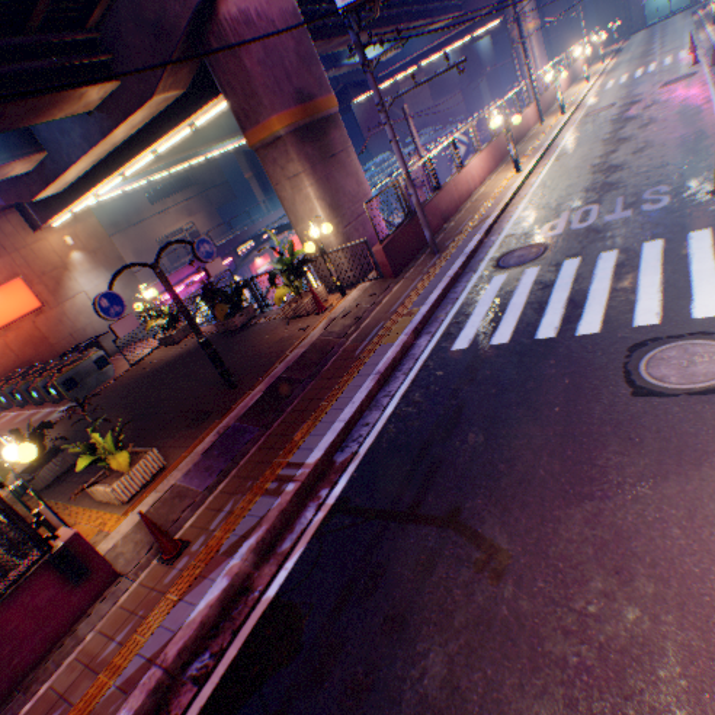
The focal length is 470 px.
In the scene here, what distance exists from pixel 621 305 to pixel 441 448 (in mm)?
3947

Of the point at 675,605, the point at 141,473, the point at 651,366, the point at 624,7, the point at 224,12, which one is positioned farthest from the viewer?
the point at 624,7

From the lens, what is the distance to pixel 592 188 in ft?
44.3

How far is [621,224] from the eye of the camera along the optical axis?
10.4 meters

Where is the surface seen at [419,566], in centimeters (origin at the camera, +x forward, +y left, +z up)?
(495, -67, -226)

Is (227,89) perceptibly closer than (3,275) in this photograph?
Yes

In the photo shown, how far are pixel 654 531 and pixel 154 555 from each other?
6426 mm

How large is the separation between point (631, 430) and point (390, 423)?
11.3 ft

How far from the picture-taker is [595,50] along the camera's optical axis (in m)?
47.9

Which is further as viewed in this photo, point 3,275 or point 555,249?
point 3,275

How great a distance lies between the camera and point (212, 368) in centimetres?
1300

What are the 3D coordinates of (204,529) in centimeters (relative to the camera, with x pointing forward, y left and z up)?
(685, 228, -258)

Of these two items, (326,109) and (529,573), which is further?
(326,109)

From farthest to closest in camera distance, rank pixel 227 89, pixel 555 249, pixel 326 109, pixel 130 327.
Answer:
pixel 326 109 → pixel 227 89 → pixel 555 249 → pixel 130 327

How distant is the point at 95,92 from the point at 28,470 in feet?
34.3

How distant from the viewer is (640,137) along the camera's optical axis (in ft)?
52.4

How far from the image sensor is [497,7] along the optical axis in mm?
35777

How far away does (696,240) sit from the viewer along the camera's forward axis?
27.5 feet

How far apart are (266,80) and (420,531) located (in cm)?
1199

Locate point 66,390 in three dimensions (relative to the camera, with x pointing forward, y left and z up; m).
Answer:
(16.22, 10.18, -1.18)

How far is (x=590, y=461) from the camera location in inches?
204

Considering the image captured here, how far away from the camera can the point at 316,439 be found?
25.2 ft

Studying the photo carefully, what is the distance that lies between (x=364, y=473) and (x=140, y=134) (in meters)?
15.4
